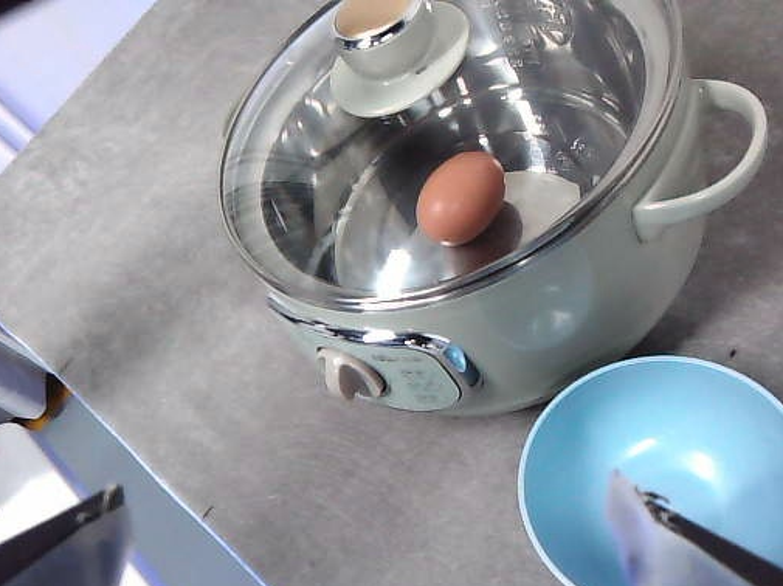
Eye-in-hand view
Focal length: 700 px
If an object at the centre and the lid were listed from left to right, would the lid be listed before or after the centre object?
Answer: after
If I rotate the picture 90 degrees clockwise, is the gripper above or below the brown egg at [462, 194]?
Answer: above
